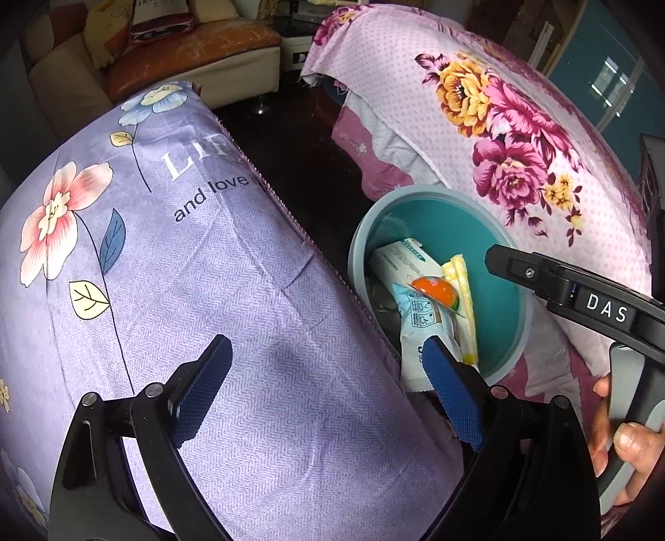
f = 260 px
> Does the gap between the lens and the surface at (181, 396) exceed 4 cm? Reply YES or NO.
YES
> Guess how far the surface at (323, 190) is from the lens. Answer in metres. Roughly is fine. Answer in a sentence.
From the lens, the surface at (323, 190) is about 0.85 m away.
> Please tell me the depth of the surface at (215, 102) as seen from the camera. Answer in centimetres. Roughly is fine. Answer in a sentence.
Looking through the camera, the surface at (215, 102) is about 74 cm away.
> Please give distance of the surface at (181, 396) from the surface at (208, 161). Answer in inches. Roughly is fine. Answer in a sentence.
The segment joining the surface at (181, 396) and the surface at (208, 161) has a length of 7 in.
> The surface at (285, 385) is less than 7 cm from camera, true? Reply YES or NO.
NO
